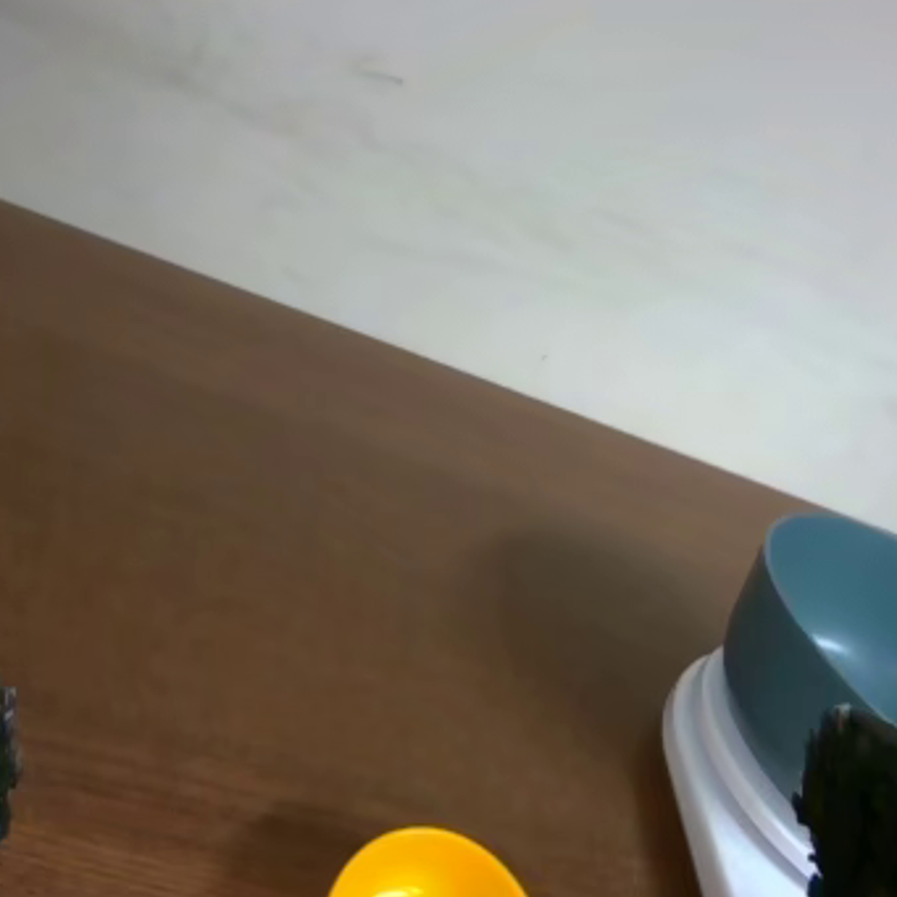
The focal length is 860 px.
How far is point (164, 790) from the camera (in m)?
0.268
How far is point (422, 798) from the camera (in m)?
0.304
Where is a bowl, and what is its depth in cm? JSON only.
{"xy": [872, 630], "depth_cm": 40.7}
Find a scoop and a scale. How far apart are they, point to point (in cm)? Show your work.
Scoop: pixel (419, 874), depth ≈ 24.6 cm
Scale: pixel (748, 840), depth ≈ 31.3 cm
Difference across the image ≈ 12.3 cm
Depth difference = 31.3 − 24.6 = 6.7 cm
Straight-line distance = √(difference across the image² + depth difference²) = √(12.3² + 6.7²) = 14.0 cm
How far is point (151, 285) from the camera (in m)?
0.558
